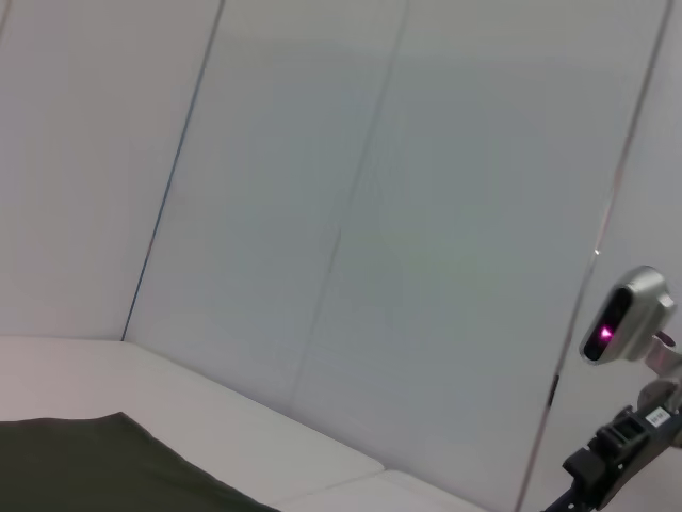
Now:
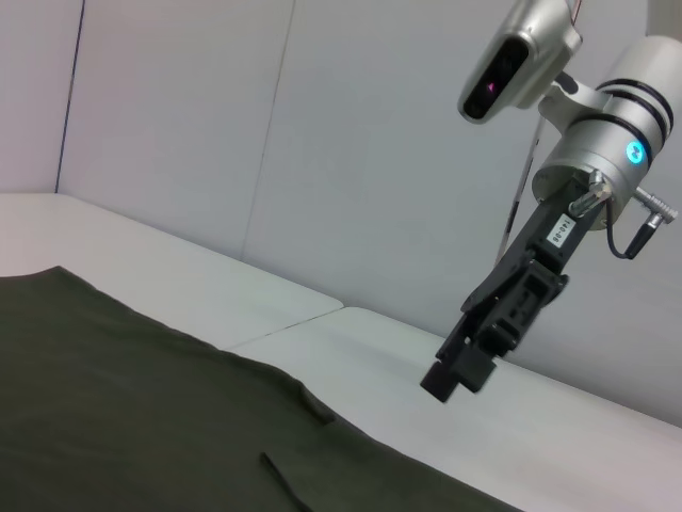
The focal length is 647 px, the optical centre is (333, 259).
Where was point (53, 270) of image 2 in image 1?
[116, 415]
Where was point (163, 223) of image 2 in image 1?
[217, 374]
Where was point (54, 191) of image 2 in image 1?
[121, 339]
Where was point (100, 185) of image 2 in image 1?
[163, 335]
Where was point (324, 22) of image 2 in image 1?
[378, 203]
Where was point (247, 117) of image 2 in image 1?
[303, 281]
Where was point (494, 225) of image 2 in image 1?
[535, 397]
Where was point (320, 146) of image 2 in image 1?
[368, 311]
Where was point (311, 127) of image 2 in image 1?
[361, 293]
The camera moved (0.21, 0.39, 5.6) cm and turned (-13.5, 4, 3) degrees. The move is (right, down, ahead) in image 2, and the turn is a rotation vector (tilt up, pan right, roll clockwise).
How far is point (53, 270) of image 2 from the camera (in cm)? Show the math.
Match in image 1: (116, 415)
Lens distortion: small
With the camera's turn undone = (116, 415) rotated by (13.5, -4, -3) degrees = (76, 274)
Parallax in x = 76 - 53 = 23 px
Pixels from centre = 76 - 333 = -257 px
Depth = (focal length · move right - pixels from centre · move ahead) / parallax = (647 · 0.21 - (-257) · 5.6) / 23 = (135.87 - (-1439.2)) / 23 = 1575.07 / 23 = 68.5 cm
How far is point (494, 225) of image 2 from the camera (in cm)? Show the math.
Match in image 1: (535, 397)
Lens distortion: small
With the camera's turn undone = (535, 397) rotated by (13.5, -4, -3) degrees = (486, 232)
Parallax in x = 486 - 494 = -8 px, too small to triangulate
Estimated depth ≈ 78.0 cm
